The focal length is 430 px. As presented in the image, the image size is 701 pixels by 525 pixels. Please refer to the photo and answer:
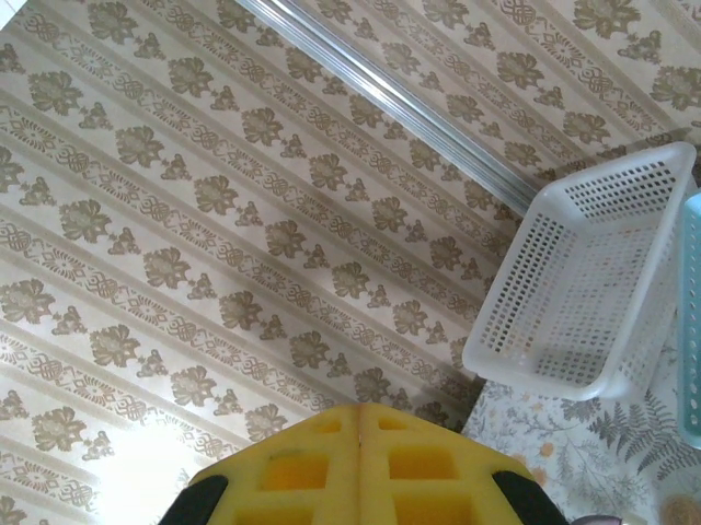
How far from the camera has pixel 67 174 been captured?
2.086 ft

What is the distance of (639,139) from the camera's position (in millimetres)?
587

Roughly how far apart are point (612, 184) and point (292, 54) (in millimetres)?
559

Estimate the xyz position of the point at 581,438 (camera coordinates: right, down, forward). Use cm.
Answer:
(28.7, 22.2, 53.4)

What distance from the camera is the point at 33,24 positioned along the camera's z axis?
62.4 centimetres

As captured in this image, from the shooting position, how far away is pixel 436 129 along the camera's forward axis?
0.792 meters

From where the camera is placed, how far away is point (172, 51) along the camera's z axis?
683 mm

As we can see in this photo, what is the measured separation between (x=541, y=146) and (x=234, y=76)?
52.6 centimetres

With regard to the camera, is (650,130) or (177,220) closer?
(650,130)

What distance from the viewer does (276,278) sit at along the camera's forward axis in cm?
72.6

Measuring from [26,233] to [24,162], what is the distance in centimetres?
10.4

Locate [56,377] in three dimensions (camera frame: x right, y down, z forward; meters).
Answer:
(-0.442, 0.172, 0.629)

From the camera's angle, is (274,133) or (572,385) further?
(274,133)

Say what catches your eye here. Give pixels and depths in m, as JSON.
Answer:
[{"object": "white basket", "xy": [592, 284], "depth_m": 0.654}]

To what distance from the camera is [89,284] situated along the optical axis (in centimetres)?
64.4

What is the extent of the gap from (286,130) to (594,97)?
18.48 inches

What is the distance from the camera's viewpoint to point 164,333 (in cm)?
67.4

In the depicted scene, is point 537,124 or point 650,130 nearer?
point 650,130
